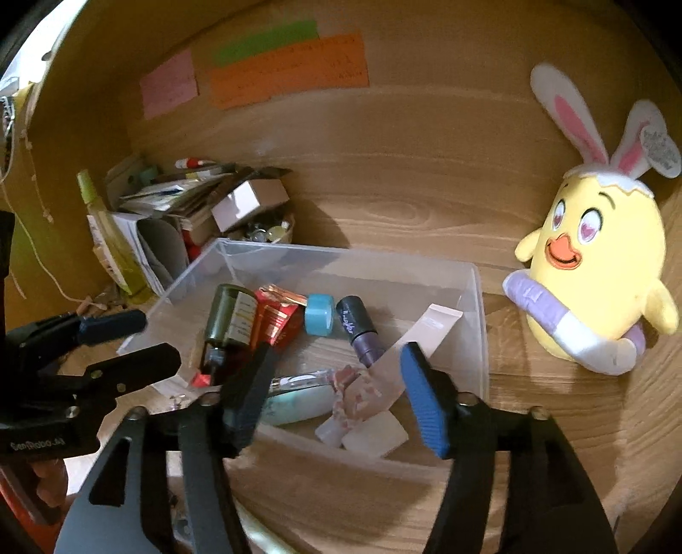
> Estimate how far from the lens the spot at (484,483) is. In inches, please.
It's roughly 1.6 inches from the lens.
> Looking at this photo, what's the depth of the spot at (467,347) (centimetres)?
16.6 centimetres or so.
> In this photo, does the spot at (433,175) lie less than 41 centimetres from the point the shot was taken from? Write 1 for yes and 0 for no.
1
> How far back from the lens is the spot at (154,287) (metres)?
Approximately 0.314 metres.
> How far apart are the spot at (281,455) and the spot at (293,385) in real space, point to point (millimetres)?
approx 58 millimetres
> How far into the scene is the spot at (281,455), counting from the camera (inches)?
I'd say 6.5 inches.
